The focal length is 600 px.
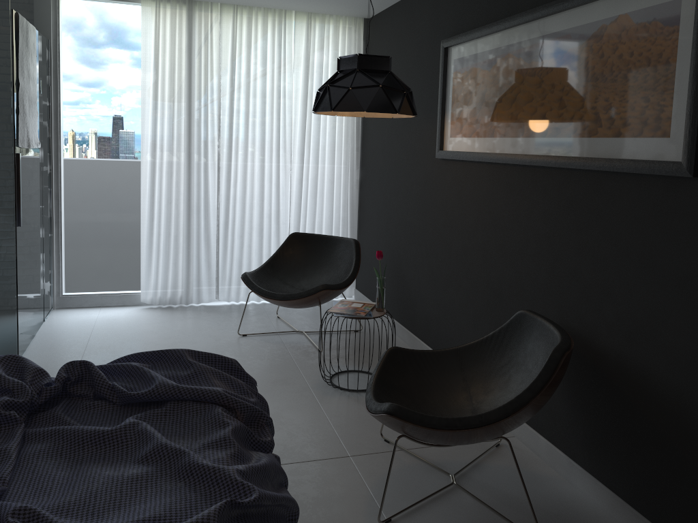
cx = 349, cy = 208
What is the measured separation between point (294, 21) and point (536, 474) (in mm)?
3889

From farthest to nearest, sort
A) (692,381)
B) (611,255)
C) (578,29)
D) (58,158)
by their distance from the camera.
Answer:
(58,158) > (578,29) > (611,255) > (692,381)

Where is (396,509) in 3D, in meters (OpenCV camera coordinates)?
(0.18, 1.17, 2.33)

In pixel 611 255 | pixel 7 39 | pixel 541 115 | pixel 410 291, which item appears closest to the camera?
pixel 611 255

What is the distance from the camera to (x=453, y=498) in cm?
242

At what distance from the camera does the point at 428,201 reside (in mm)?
3973

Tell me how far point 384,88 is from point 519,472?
1916 mm

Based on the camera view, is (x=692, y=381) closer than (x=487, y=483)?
Yes

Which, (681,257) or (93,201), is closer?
(681,257)

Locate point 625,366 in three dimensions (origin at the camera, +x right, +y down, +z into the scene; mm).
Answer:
(1042, 599, 2269)

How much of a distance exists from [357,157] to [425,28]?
157 centimetres

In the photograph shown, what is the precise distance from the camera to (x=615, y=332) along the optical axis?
2.32 metres

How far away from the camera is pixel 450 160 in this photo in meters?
3.67

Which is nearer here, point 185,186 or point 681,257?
point 681,257

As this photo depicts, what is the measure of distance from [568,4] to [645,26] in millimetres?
447

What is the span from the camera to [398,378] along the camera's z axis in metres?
2.71

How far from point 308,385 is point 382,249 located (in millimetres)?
1570

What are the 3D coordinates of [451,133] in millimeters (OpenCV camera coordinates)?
(621, -453, 3645)

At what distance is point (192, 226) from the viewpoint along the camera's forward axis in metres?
5.02

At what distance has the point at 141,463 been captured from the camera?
1.59m

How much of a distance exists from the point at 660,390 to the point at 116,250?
4.15 meters

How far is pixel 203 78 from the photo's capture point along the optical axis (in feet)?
16.1

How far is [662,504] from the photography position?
82.6 inches
